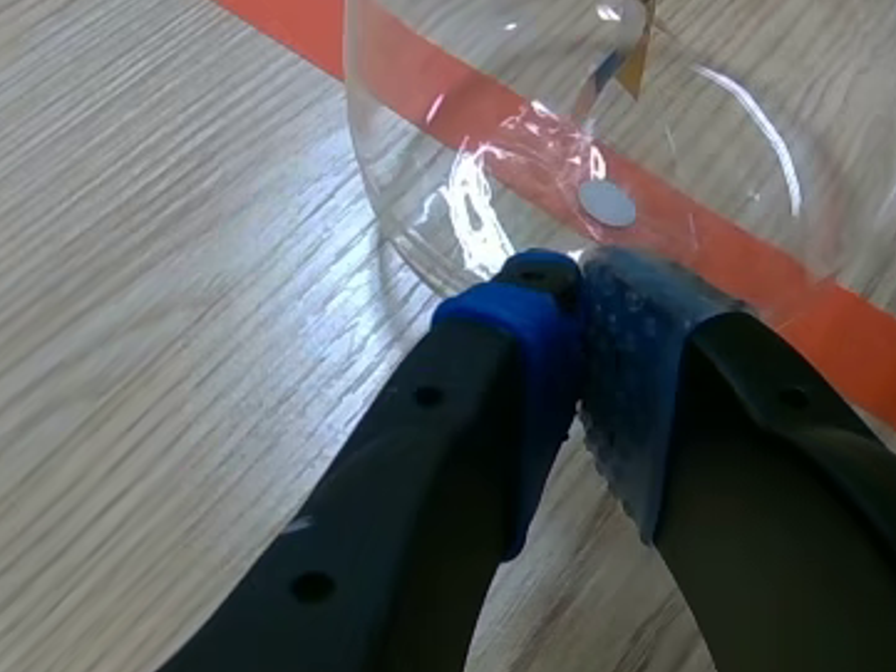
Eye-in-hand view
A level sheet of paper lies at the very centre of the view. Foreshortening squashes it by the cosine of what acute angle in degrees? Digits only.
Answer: 29
